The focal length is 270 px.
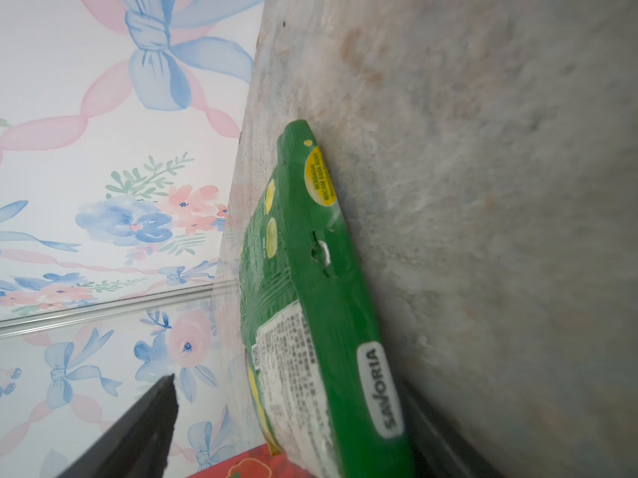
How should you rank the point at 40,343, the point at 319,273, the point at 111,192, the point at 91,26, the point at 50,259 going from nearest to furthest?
the point at 319,273 < the point at 91,26 < the point at 111,192 < the point at 50,259 < the point at 40,343

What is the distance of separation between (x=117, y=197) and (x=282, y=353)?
369 millimetres

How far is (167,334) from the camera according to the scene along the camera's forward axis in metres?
0.71

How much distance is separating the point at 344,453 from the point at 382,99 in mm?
103

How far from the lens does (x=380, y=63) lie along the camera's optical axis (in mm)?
91

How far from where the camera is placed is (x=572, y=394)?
0.193ft

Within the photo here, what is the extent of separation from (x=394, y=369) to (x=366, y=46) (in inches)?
4.24

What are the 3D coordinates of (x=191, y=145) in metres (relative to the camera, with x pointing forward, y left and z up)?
(0.306, 0.156, 0.105)

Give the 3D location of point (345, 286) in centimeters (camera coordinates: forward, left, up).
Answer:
(9.3, -0.8, -1.5)

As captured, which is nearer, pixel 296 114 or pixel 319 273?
pixel 319 273

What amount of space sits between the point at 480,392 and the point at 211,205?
0.42 metres

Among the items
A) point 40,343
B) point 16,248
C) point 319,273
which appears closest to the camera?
point 319,273

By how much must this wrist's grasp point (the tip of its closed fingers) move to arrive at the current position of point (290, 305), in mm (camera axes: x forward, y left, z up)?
(10, -3, 27)

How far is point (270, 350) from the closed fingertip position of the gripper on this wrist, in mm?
24

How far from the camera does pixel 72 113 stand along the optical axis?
0.23 metres

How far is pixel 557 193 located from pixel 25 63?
328 millimetres

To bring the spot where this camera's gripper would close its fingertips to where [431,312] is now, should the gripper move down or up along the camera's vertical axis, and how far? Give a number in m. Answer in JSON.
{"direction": "up", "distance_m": 0.030}

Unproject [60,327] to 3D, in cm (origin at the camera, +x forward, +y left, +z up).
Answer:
(61.5, 68.0, -21.8)

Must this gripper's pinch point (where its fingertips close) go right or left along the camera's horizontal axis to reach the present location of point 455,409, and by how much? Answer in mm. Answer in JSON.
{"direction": "right", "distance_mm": 52}

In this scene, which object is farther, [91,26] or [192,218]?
[192,218]

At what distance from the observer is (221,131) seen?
302mm

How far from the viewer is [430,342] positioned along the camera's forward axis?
0.284 feet

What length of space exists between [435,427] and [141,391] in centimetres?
81.7

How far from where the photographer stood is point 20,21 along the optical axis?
0.534ft

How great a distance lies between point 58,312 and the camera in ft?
2.00

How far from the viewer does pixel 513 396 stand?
0.07 m

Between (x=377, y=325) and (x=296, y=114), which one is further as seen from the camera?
(x=296, y=114)
